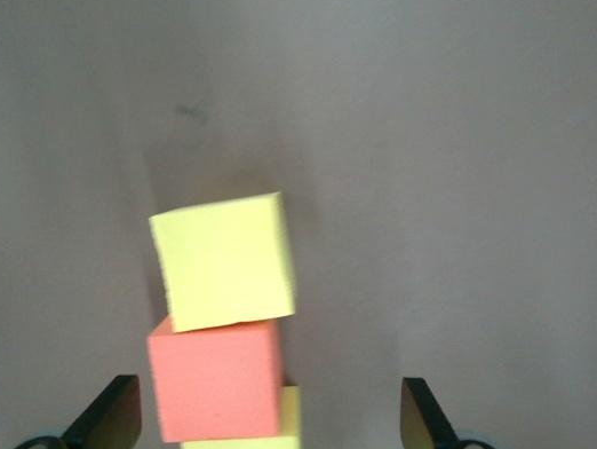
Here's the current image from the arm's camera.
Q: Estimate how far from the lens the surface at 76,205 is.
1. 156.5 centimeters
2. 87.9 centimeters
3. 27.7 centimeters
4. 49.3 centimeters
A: 3
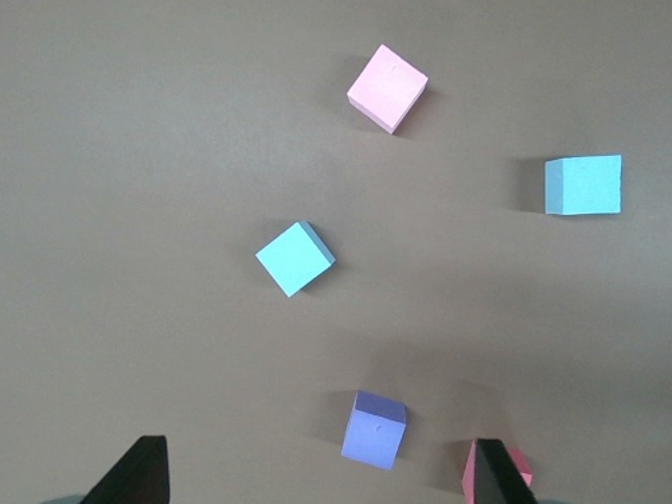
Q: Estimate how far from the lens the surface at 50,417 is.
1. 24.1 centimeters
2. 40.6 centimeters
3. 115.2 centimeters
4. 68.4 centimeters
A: 4
